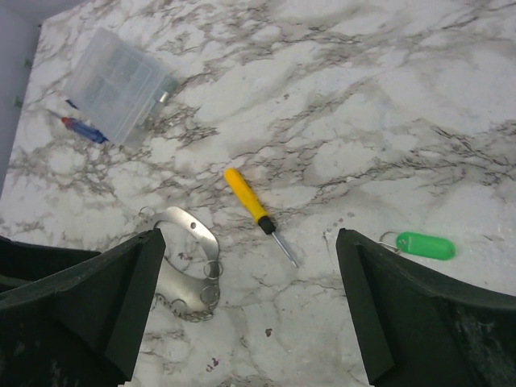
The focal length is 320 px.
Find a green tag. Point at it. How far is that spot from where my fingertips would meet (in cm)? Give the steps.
Where the fingertips would meet: pixel (248, 237), depth: about 14.9 cm
Green tag: pixel (425, 246), depth: about 28.1 cm
Forward = object depth - fingertip depth = 28.1 - 14.9 = 13.2 cm
Right of the fingertips: about 15.3 cm
Down from the fingertips: about 2.6 cm
Distance = sqrt(forward^2 + right^2 + down^2) = sqrt(13.2^2 + 15.3^2 + 2.6^2) = 20.4 cm
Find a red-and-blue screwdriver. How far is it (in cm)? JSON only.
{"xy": [81, 130], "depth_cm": 54.6}
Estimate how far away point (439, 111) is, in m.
0.307
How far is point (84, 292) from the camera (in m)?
0.084
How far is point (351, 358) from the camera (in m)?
0.301
